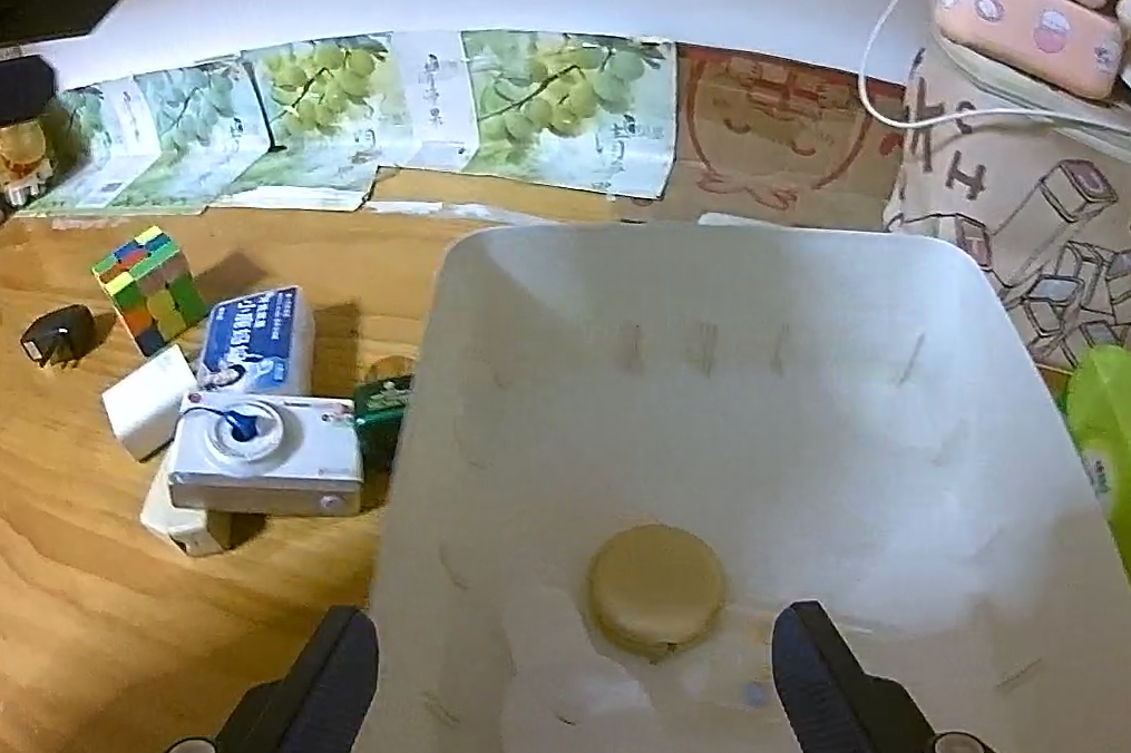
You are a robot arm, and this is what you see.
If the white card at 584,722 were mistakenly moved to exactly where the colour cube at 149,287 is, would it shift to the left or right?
left
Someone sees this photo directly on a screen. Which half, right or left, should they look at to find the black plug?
left
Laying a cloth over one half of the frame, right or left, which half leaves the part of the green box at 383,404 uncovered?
right
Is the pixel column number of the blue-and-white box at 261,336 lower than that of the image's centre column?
yes
